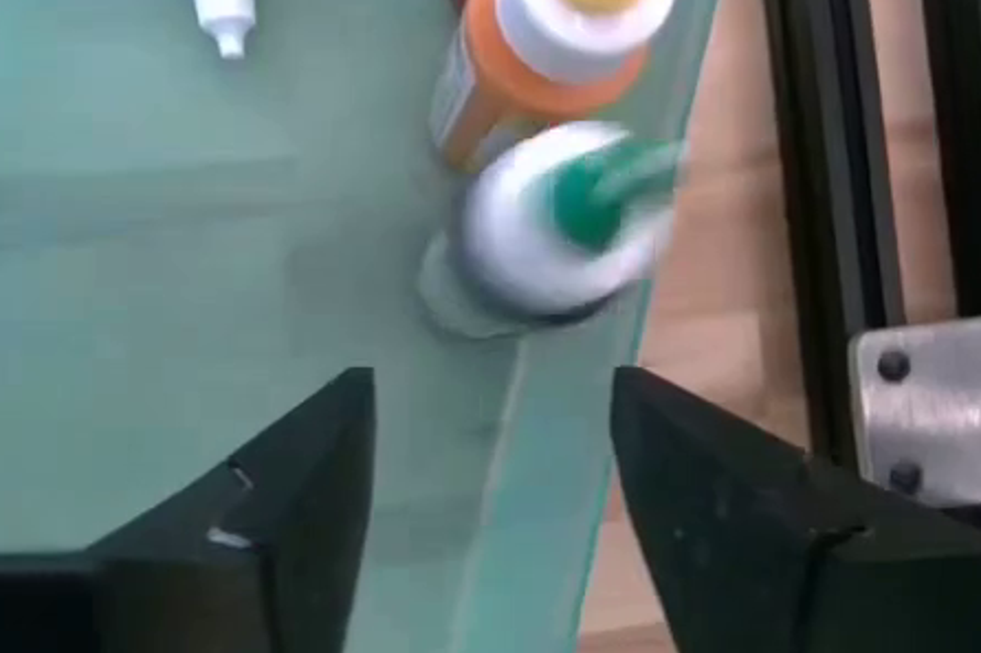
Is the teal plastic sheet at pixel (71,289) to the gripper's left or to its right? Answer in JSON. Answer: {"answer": "left"}
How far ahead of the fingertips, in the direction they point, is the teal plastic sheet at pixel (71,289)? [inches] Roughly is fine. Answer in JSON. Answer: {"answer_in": 3}
